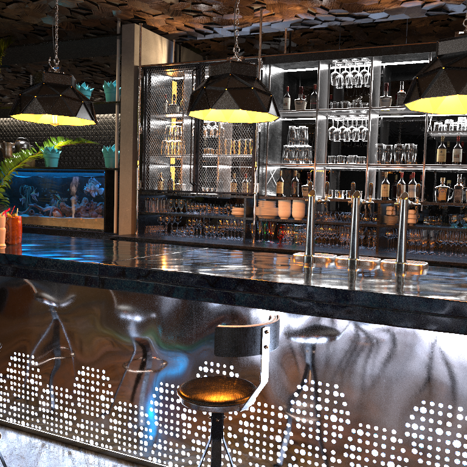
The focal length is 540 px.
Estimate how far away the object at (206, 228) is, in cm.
647.2
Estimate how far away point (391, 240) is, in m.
5.49
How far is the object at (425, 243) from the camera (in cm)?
533.5
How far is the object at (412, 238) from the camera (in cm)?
547.9
